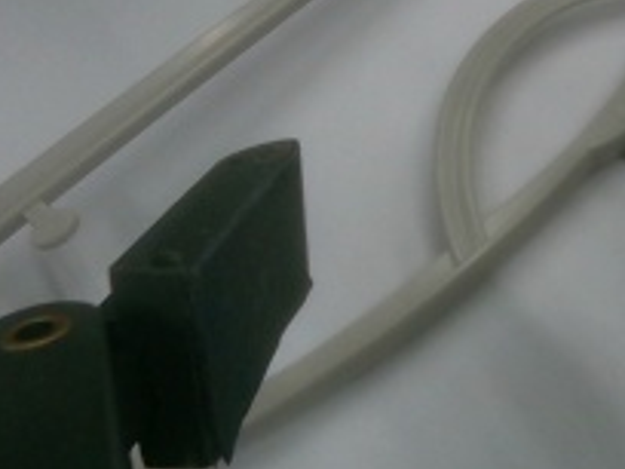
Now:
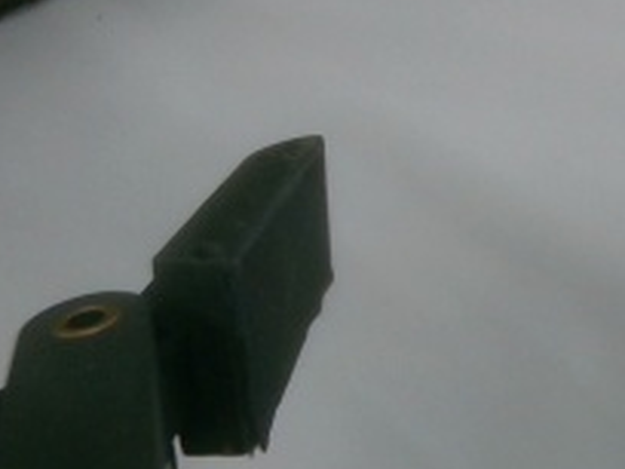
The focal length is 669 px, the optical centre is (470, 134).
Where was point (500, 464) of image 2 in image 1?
out of view
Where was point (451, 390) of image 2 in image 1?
[592, 298]
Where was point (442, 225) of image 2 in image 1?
[581, 100]
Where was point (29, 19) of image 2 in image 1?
out of view
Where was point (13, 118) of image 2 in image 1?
out of view
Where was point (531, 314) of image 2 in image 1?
out of view
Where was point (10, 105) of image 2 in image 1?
out of view
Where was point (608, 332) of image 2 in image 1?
out of view
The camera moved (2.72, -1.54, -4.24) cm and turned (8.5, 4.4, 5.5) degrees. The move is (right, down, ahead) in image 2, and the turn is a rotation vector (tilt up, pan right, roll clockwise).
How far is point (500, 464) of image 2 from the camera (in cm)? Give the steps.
Same point in image 1: out of view, so can't triangulate
Estimated depth ≈ 18.2 cm
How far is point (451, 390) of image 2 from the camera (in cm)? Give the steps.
Same point in image 1: (592, 298)
Lens distortion: small
Without the rotation = (592, 298) rotated by (-8.5, -4.4, -5.5) degrees = (565, 394)
Shift in x = 565 − 451 = 114 px
Pixels from centre = 565 − 470 = 95 px
Depth = (focal length × move right − pixels from centre × move ahead) / shift = (669 × 2.72 − 95 × (-4.24)) / 114 = (1819.68 − (-402.8)) / 114 = 2222.48 / 114 = 19.5 cm
